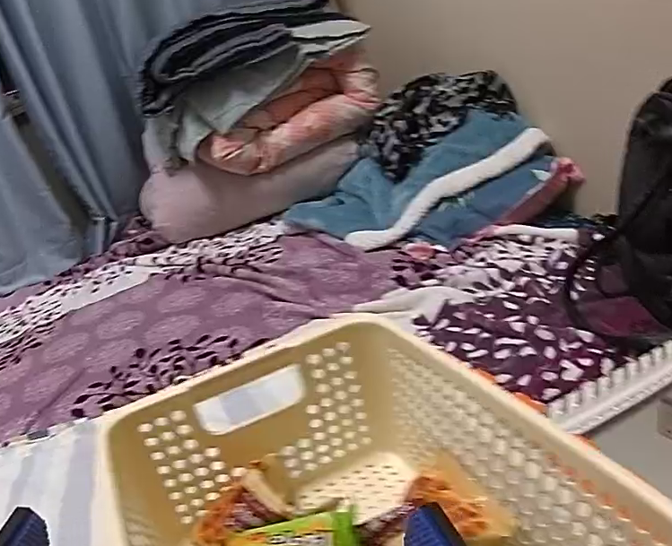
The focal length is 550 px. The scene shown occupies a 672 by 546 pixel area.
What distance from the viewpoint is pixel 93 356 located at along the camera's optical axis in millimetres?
854

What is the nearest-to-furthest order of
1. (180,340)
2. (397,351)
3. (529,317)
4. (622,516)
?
(622,516) → (397,351) → (529,317) → (180,340)

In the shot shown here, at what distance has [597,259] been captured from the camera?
2.379 feet

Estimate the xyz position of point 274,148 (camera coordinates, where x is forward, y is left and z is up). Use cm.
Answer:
(124.8, 13.2, 28.8)

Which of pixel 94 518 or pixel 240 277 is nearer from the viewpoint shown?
pixel 94 518

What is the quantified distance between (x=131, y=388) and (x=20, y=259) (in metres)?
0.860

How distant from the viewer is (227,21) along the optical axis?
44.87 inches

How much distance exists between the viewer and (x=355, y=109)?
4.138 feet

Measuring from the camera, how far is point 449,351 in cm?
67.0

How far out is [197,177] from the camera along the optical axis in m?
1.270

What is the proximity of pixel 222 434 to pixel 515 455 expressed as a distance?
0.590ft

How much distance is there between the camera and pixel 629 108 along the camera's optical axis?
851mm

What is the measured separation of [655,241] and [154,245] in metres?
1.111

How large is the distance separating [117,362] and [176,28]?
2.520 ft

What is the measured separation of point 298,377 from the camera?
347 millimetres

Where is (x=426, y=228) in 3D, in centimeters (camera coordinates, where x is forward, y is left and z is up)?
(102.5, -17.0, 8.6)

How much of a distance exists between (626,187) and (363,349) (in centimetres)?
58.0

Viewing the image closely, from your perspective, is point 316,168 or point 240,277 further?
point 316,168

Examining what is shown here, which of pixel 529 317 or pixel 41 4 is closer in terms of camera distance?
pixel 529 317

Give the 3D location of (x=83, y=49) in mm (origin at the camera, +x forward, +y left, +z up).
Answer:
(1337, 658, 651)

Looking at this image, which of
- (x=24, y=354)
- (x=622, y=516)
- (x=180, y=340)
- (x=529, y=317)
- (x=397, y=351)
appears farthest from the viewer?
(x=24, y=354)

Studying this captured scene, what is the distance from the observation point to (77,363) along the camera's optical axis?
2.769 ft

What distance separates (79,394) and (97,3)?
3.977 ft
